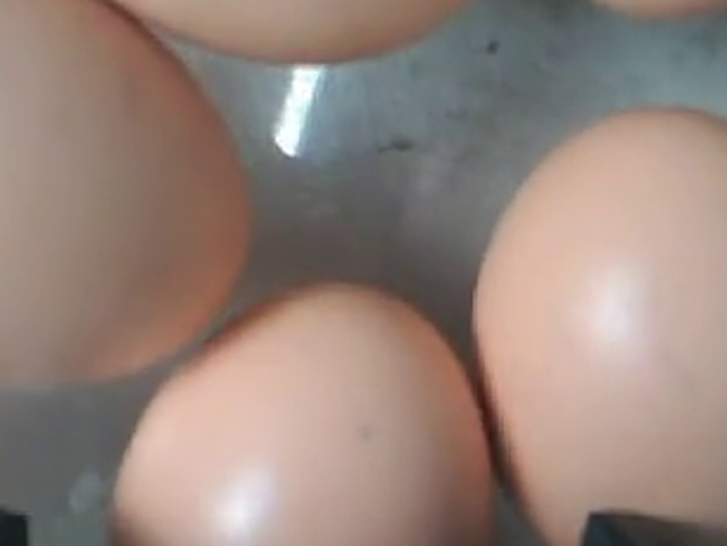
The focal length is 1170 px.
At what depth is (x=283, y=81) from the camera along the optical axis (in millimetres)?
156

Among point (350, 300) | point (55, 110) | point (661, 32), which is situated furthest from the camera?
point (661, 32)

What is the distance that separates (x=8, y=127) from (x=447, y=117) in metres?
0.072

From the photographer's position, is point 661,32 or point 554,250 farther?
point 661,32

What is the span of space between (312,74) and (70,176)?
0.059m

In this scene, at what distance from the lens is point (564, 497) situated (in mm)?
120

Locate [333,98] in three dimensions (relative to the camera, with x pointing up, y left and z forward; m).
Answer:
(0.023, 0.004, 0.157)

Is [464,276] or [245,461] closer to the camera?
[245,461]

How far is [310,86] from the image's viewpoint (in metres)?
0.157

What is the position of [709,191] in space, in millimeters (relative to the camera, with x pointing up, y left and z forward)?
(8, -34, 116)

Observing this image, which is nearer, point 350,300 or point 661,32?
point 350,300

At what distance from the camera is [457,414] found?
121mm

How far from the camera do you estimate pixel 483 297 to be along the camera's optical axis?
13.0 centimetres

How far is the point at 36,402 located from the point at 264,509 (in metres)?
0.065

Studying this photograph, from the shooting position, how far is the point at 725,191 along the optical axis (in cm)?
11.6

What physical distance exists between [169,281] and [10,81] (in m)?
0.024

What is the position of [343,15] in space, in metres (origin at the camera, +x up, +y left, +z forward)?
(0.024, 0.002, 0.109)

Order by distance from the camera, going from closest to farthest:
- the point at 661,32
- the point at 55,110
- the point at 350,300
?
the point at 55,110 → the point at 350,300 → the point at 661,32

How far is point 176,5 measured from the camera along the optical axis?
10.9 centimetres

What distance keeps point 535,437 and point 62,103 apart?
0.058 m

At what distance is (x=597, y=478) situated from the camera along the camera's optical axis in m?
0.117

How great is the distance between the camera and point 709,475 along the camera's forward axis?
114 mm
